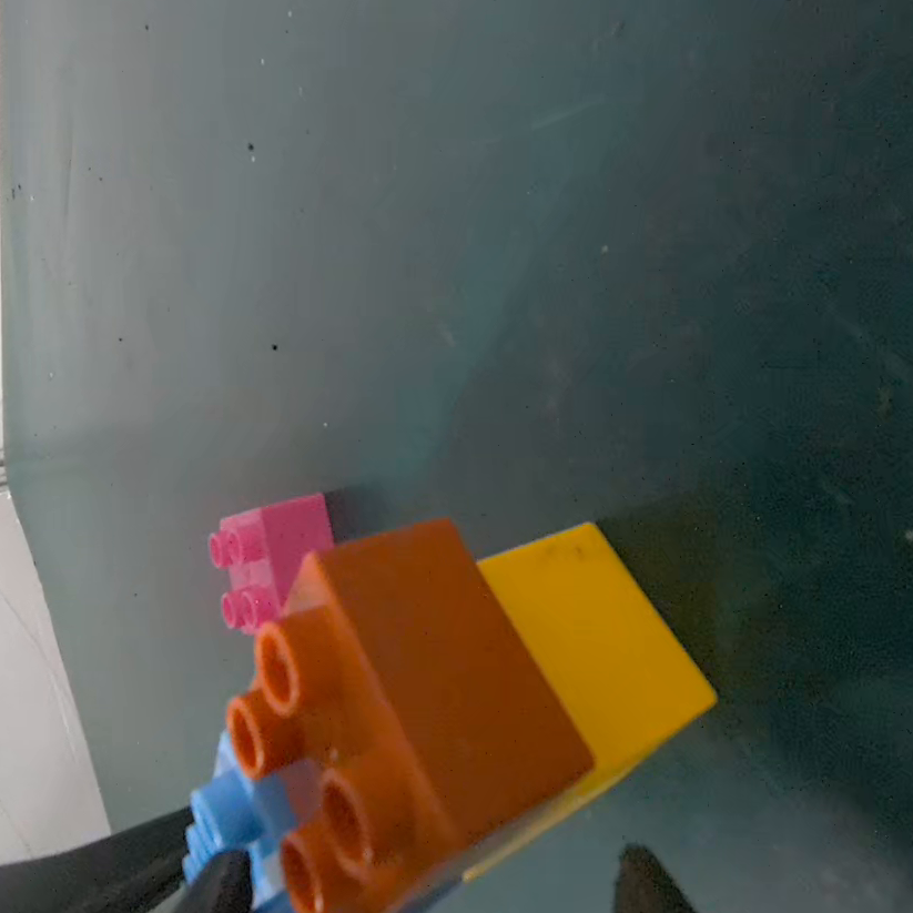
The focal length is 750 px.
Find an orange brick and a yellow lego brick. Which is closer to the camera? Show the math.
Orange brick: at (399, 686), depth ≈ 8.1 cm
Yellow lego brick: at (629, 686), depth ≈ 10.5 cm
Compare the depths: 8.1 < 10.5
Closer: orange brick
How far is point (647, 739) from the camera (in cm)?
10.0
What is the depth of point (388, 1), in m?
0.147
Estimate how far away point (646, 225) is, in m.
0.108
